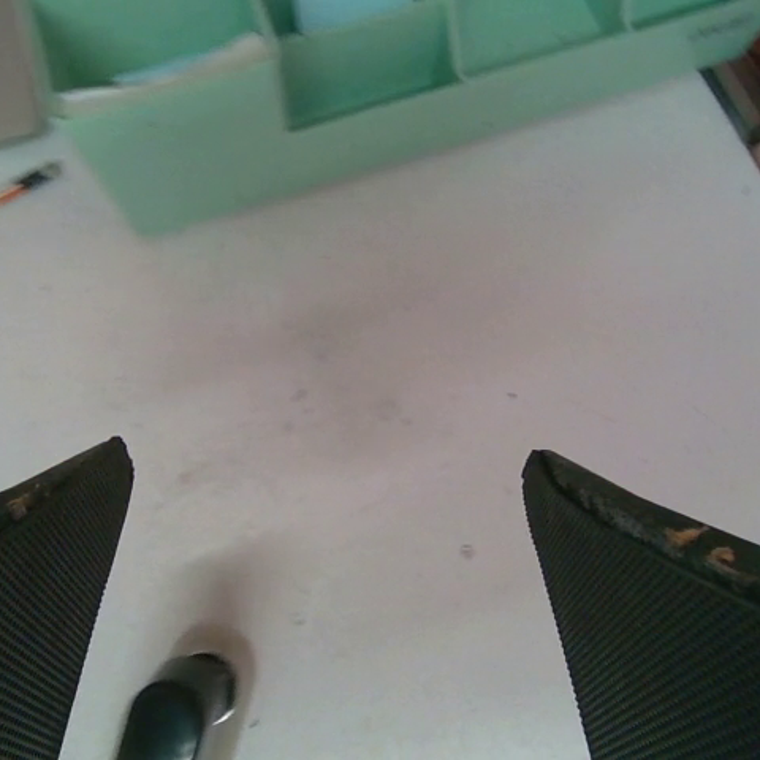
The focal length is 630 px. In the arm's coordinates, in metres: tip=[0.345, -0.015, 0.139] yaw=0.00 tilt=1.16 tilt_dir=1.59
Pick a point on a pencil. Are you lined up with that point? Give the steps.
Pencil: at (30, 181)
Spot straight below the gripper: (342, 509)
Gap right in the image ≈ -0.158 m
Gap up in the image ≈ 0.159 m
Image right, in the arm's axes = (cos(yaw), sin(yaw)) = (cos(0.00), sin(0.00)) = (1.000, 0.000)
Image up, in the arm's axes = (-sin(yaw), cos(yaw)) = (0.000, 1.000)
Move = gap right × image right + gap up × image up = -0.158 × (1.000, 0.000) + 0.159 × (0.000, 1.000) = (-0.158, 0.159) m
Target = tip + move = (0.345, -0.015) + (-0.158, 0.159) = (0.187, 0.144) m
Distance to move = √((-0.158)² + 0.159²) = 0.224 m
Lined up (within 0.02 m)? 0.224 ≥ 0.02, so no
